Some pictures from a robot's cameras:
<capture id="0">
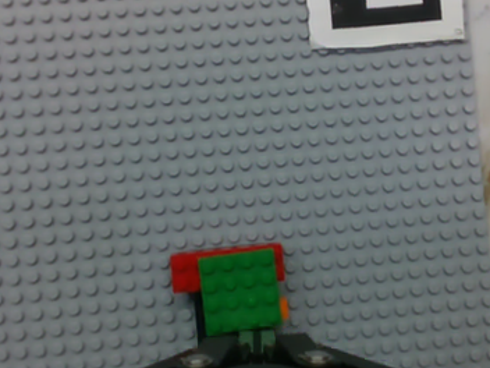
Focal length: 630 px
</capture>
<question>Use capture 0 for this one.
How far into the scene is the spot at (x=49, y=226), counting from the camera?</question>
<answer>Roughly 27.8 centimetres.</answer>
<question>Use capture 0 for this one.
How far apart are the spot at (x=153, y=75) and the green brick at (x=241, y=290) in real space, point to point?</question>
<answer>roughly 10.1 centimetres</answer>
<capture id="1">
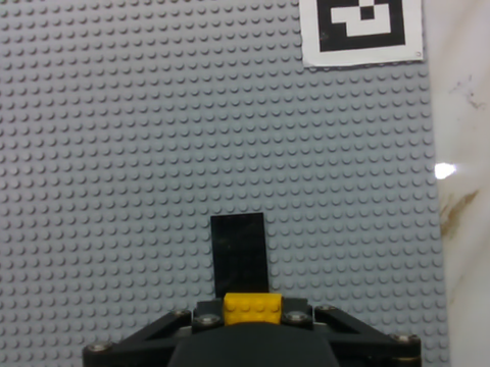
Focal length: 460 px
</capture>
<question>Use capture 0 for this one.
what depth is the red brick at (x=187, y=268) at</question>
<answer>The camera is 26.7 centimetres from the red brick at (x=187, y=268).</answer>
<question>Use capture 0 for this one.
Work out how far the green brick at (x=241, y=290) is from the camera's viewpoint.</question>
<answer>The green brick at (x=241, y=290) sits about 26.3 centimetres away.</answer>
